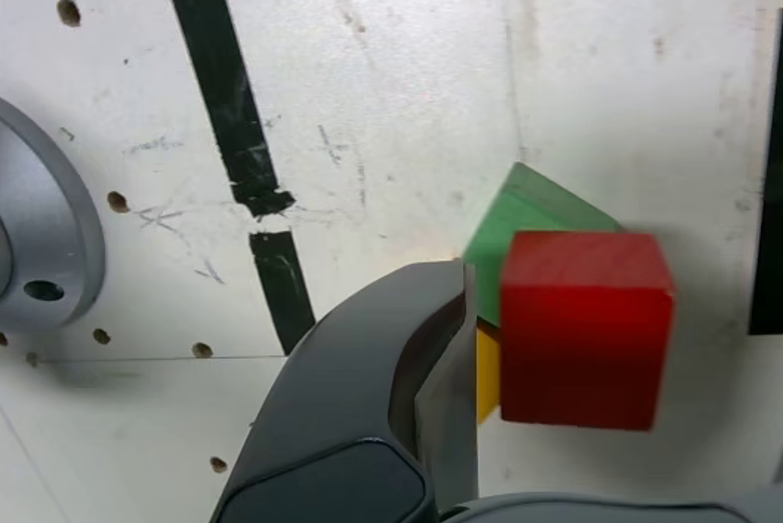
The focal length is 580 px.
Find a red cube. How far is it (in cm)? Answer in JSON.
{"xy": [588, 297], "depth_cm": 12.9}
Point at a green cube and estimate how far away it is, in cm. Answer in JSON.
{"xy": [529, 200], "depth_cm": 16.4}
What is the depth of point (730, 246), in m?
0.195
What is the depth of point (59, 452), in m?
0.302
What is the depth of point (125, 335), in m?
0.257
